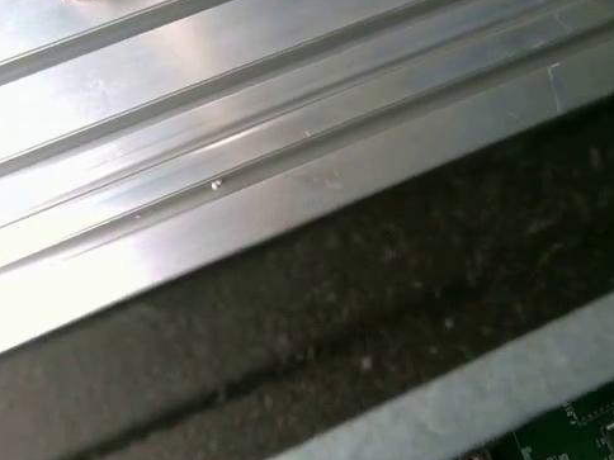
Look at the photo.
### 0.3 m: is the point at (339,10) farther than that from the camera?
no

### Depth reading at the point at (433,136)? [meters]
0.216

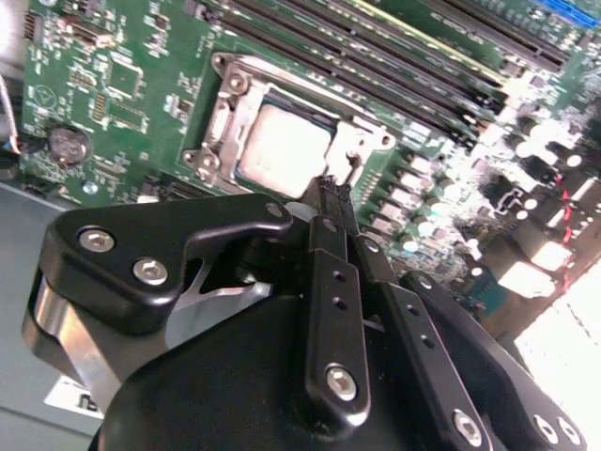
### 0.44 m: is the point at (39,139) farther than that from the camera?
no

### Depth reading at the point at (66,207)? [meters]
0.232

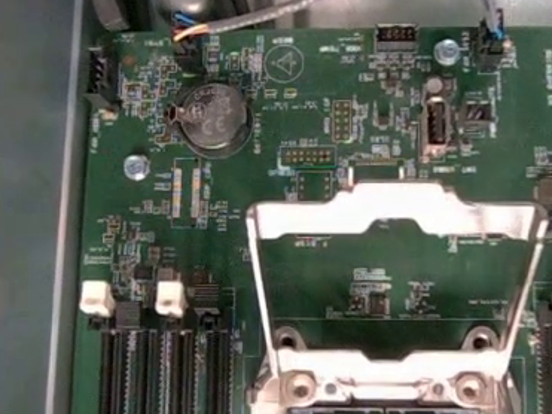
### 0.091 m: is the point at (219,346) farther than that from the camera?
yes

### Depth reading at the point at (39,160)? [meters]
0.169

